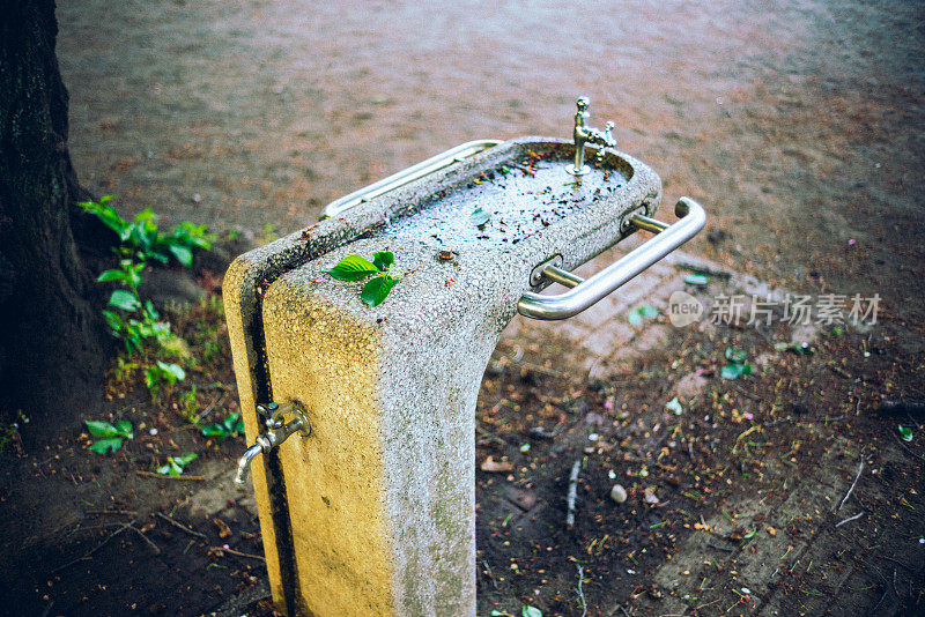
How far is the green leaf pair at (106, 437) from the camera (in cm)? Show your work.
Edge pixels: (88, 430), (132, 430)
Physical span ≈ 19.3 cm
Span in pixels = 132 - 88 = 44 px
Focal length ≈ 670 px
Distance from the camera = focal length × physical span / span in pixels = 670 × 19.3 / 44 = 293.9 cm
